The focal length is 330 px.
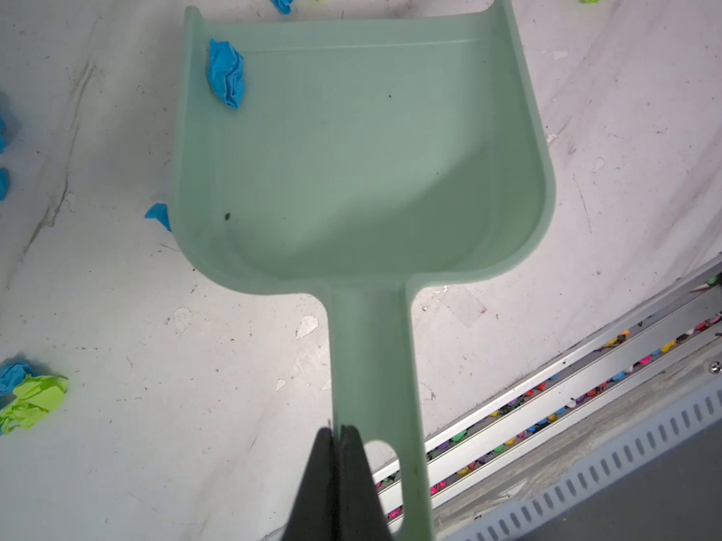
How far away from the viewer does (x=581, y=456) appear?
29.1 centimetres

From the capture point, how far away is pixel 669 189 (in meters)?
0.248

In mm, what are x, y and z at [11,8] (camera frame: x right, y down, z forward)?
(-190, -134, 163)

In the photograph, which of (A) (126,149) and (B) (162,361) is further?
(B) (162,361)

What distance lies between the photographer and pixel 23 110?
6.86 inches

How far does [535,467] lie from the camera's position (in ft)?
0.951

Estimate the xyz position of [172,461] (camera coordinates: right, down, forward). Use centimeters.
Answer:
(-14.0, 13.3, 23.9)

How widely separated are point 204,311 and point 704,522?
1.566ft

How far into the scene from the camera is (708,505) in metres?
0.327

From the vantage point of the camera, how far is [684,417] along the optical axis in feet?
0.985

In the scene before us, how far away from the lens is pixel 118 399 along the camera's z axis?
0.222 meters

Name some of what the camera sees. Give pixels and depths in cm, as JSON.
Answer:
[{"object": "pale green dustpan", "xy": [361, 150], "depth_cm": 14.8}]

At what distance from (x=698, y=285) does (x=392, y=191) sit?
0.280 meters

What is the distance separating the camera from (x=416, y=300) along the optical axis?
9.37 inches

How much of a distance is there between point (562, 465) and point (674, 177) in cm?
22.5

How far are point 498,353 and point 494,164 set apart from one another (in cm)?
15.7

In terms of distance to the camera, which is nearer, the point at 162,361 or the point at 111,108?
the point at 111,108

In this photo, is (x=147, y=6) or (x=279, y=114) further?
(x=147, y=6)
